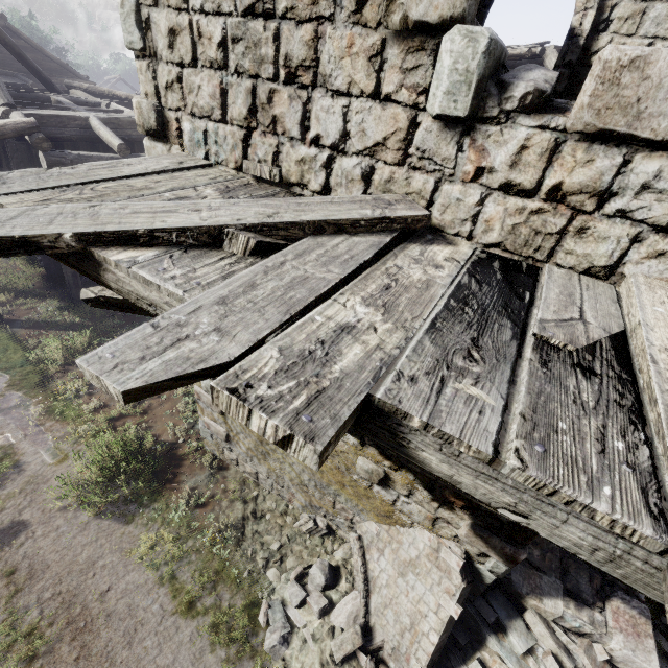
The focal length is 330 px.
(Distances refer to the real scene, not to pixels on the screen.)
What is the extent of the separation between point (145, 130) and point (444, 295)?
4.11 metres

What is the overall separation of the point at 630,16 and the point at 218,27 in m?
6.52

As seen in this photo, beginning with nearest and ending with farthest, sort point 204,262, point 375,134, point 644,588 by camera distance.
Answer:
1. point 644,588
2. point 204,262
3. point 375,134

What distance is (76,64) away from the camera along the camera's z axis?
43.1 meters

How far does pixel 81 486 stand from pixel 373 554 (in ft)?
18.3

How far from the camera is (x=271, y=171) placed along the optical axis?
11.0 feet

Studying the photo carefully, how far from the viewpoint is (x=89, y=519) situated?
6355 millimetres

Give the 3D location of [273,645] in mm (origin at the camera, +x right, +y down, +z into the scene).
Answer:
(-894, 4639, 4973)

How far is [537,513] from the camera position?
1.13 m

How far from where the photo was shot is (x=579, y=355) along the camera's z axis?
1680 mm

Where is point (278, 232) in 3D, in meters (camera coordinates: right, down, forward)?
(-0.37, -0.68, 2.22)

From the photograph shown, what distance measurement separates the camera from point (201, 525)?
6520 mm

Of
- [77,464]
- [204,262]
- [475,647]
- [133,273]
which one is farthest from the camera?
[77,464]

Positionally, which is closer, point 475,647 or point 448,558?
point 448,558

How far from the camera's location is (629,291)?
2.16 metres

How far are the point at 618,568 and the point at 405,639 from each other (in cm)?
520

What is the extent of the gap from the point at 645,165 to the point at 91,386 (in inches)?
459

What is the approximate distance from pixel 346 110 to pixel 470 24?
1000 millimetres

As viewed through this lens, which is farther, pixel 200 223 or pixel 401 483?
pixel 401 483

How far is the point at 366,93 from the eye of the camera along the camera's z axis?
263 centimetres

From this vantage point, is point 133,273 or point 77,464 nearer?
point 133,273

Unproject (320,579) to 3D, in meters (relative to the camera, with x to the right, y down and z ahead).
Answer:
(-0.22, 4.13, 5.61)

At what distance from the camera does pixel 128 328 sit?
11844 millimetres
